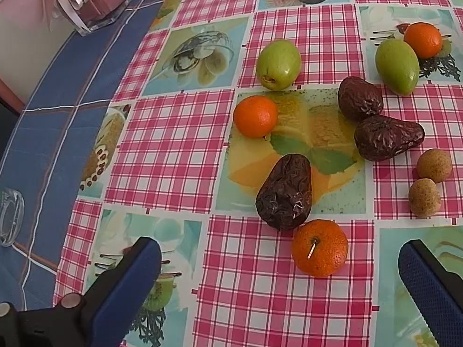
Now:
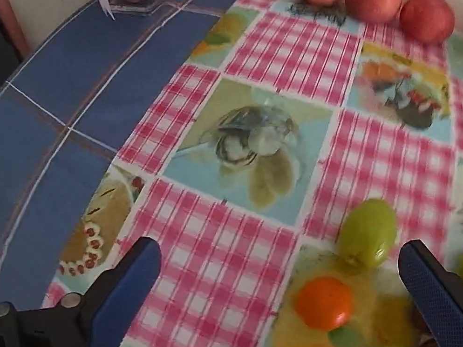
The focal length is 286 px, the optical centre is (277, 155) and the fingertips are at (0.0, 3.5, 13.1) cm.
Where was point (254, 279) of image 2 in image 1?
[208, 126]
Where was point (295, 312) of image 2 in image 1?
[242, 138]
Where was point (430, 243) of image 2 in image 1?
[347, 64]
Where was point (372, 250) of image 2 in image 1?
[275, 65]
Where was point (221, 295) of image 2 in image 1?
[187, 145]
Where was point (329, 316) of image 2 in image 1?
[258, 121]
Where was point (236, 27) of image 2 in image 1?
[176, 0]
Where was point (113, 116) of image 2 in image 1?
[105, 82]
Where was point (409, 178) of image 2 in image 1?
[317, 31]
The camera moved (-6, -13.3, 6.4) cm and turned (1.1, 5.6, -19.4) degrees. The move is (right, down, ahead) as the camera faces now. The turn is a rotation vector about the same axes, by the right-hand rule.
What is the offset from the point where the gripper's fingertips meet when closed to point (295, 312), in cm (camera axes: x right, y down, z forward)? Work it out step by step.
Match in image 1: (242, 138)
Lens distortion: too large to triangulate
Depth ≈ 17.7 cm
Right of the camera ≈ 1.2 cm
Down from the camera ≈ 10.9 cm
Offset = (right, down, depth) - fingertips = (1.2, 10.9, 17.7) - (0.0, 3.5, 13.1) = (1.2, 7.4, 4.6) cm
Between the fingers? no
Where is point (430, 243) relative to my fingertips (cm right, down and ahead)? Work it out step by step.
Match in image 1: (347, 64)
Lens distortion: too large to triangulate
Depth ≈ 20.4 cm
Right of the camera ≈ 12.6 cm
Down from the camera ≈ 7.2 cm
Offset = (right, down, depth) - fingertips = (12.6, 7.2, 20.4) - (0.0, 3.5, 13.1) = (12.6, 3.7, 7.3) cm
Between the fingers? no
